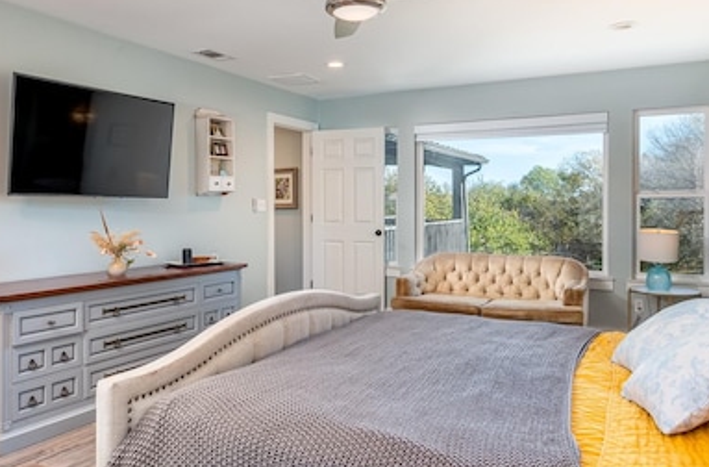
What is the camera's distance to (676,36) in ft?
14.3

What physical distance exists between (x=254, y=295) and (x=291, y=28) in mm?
2601

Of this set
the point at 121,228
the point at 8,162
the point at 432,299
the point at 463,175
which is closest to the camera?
the point at 8,162

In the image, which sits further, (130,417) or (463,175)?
(463,175)

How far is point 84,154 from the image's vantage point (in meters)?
3.73

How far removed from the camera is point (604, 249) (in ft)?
18.2

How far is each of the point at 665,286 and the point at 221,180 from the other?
3730mm

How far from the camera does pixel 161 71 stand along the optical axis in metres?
4.57

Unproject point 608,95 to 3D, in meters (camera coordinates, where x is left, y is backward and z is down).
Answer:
(-2.21, -5.47, -1.22)

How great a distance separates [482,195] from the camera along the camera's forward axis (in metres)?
6.12

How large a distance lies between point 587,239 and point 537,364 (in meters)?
3.74

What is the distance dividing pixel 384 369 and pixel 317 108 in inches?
194

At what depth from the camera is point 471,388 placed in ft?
6.31

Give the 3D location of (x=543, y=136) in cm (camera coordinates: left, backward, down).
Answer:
(-176, -579, -92)

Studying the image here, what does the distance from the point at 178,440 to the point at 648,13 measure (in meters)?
3.76

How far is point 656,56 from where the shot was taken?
195 inches

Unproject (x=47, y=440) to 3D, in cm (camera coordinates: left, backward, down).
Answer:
(169, -315, 113)

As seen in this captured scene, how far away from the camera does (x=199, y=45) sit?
14.3 ft

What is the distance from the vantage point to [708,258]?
5.20 m

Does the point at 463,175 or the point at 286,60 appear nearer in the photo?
the point at 286,60

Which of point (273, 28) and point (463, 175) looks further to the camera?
point (463, 175)

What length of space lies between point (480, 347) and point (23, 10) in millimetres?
3301

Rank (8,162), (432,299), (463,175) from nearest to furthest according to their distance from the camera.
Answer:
1. (8,162)
2. (432,299)
3. (463,175)
